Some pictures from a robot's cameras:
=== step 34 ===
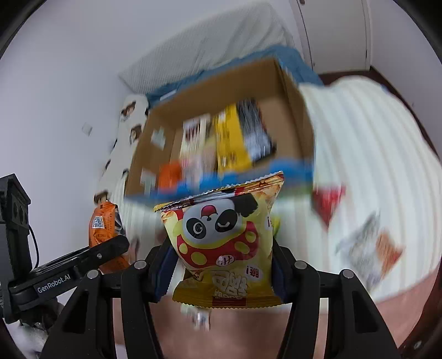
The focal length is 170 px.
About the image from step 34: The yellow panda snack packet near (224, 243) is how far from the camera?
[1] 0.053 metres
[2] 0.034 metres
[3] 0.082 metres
[3]
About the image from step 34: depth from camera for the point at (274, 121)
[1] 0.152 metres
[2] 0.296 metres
[2]
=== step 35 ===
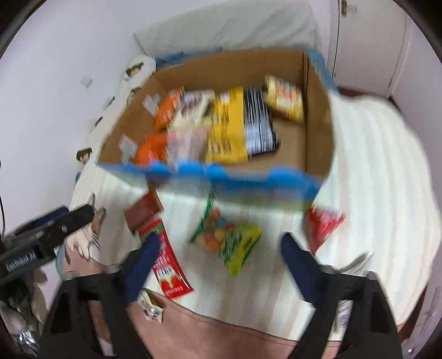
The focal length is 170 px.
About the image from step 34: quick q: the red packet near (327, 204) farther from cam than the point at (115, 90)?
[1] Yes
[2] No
[2]
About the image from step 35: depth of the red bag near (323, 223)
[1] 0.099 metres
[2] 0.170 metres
[2]
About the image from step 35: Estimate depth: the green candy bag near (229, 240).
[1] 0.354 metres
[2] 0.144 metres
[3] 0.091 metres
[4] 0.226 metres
[4]
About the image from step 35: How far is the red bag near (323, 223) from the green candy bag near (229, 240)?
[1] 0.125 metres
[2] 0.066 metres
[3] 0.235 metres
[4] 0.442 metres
[1]
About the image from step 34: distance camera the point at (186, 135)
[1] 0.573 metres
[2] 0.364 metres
[2]
